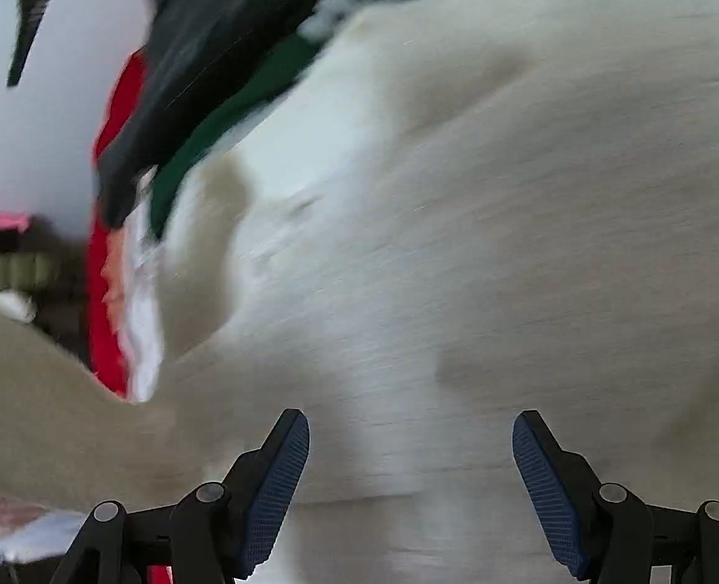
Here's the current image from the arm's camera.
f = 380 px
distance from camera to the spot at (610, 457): 3.9 in
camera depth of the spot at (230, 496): 2.9 in
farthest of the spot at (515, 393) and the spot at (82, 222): the spot at (82, 222)
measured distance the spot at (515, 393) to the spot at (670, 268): 2.8 in
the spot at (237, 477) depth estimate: 3.2 in
